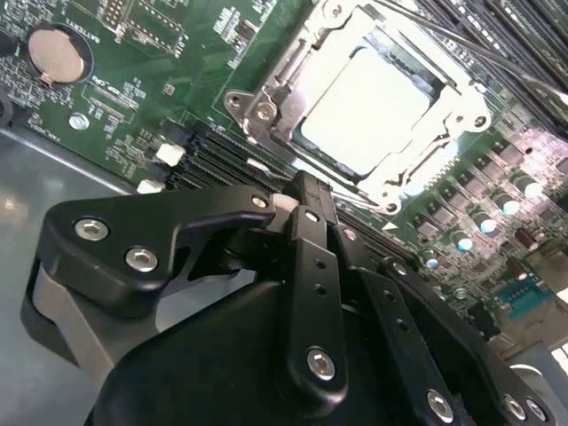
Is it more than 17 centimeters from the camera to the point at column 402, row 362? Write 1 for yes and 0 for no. 0
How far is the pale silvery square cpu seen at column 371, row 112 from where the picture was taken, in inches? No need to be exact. 6
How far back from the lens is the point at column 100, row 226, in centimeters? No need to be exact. 7
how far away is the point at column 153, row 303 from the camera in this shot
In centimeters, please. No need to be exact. 7
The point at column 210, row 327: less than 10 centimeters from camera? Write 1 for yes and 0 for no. 1
